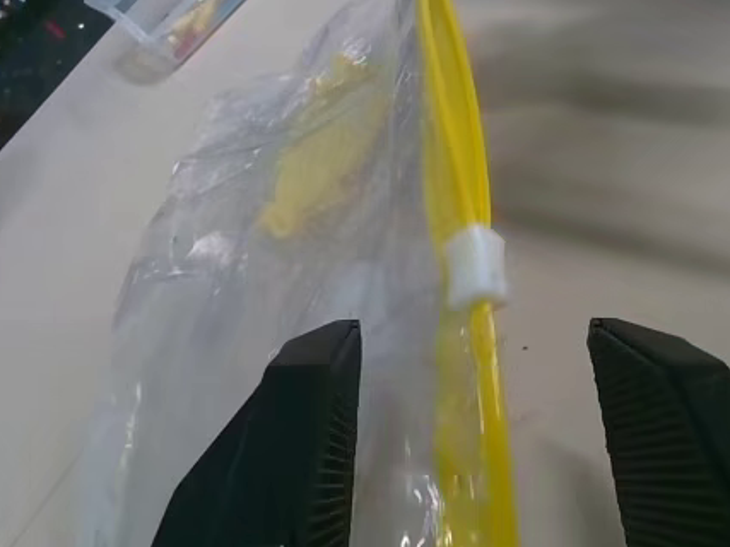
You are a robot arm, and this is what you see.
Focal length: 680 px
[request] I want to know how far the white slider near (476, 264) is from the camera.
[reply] about 4.3 inches
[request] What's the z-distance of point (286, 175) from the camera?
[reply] about 9.8 inches
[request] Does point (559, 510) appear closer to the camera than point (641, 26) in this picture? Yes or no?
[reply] yes
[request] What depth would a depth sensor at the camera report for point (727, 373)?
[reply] about 2.9 inches
